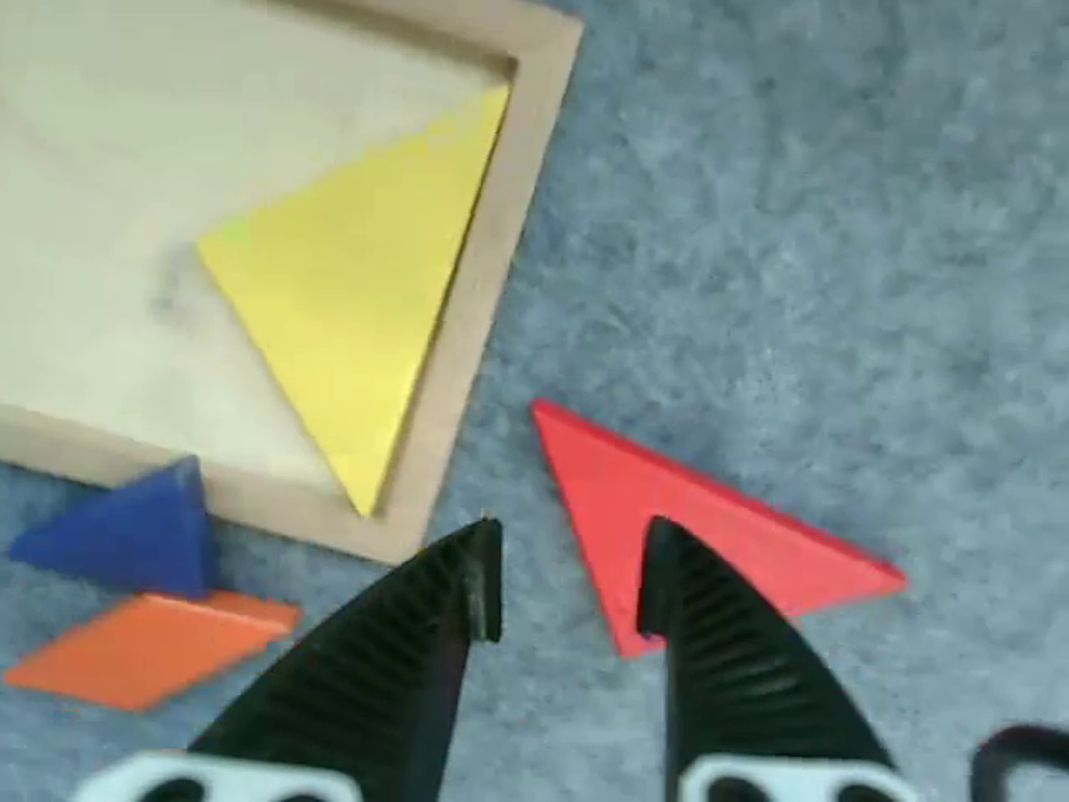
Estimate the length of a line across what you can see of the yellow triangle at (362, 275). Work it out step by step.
Actual size ~ 4.5 cm
Endpoints: (218, 228), (442, 302)
Size in the image = sqrt((442 - 218)**2 + (302 - 228)**2) = 236 px
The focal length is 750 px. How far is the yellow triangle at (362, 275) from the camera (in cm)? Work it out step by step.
Distance = focal length * actual size / size in the image = 750 * 4.5 / 236 = 14.3 cm
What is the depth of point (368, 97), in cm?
14.5
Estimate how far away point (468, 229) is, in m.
0.148
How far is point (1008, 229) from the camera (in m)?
0.153
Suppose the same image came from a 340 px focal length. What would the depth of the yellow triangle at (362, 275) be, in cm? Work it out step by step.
Distance = focal length * actual size / size in the image = 340 * 4.5 / 236 = 6.5 cm
